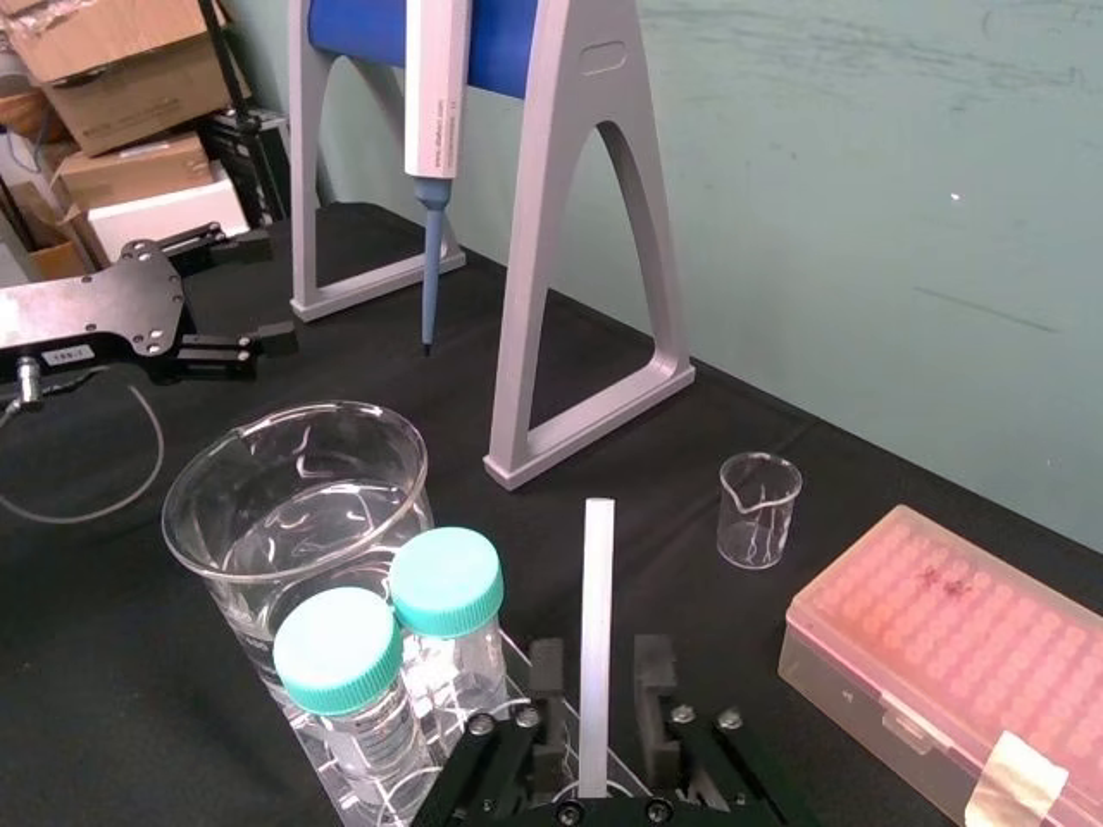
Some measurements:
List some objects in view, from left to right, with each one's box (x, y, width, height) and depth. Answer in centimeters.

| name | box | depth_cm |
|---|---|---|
| cardboard box | [9, 0, 198, 84] | 135.5 |
| cardboard box | [29, 241, 59, 40] | 197.2 |
| cardboard box | [43, 34, 186, 121] | 147.7 |
| cardboard box | [57, 133, 157, 77] | 148.8 |
| cardboard box | [88, 164, 162, 98] | 148.2 |
| small glass beaker | [162, 401, 271, 311] | 28.9 |
| clear vial with teal cap | [272, 588, 166, 239] | 18.4 |
| gray pipette stand | [290, 0, 405, 489] | 30.3 |
| clear vial with teal cap | [389, 527, 118, 224] | 20.1 |
| white and blue pipette | [405, 0, 67, 355] | 32.8 |
| small glass beaker | [717, 453, 86, 117] | 35.0 |
| pink pipette tip box | [779, 507, 324, 320] | 25.6 |

